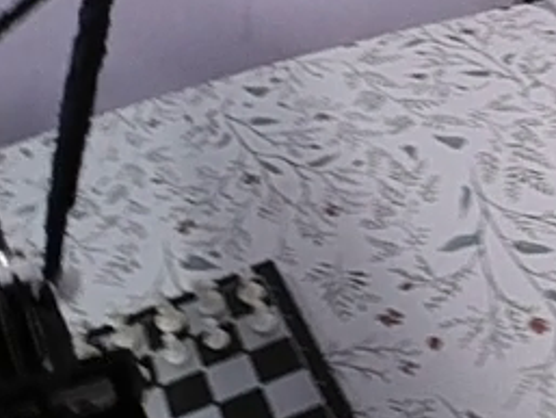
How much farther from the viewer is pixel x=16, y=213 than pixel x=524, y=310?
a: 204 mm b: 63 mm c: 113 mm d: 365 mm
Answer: a
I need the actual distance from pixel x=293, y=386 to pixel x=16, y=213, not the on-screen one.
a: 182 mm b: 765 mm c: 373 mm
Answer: c
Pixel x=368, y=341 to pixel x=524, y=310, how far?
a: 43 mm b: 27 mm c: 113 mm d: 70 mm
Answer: c
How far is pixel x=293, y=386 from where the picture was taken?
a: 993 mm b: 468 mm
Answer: b
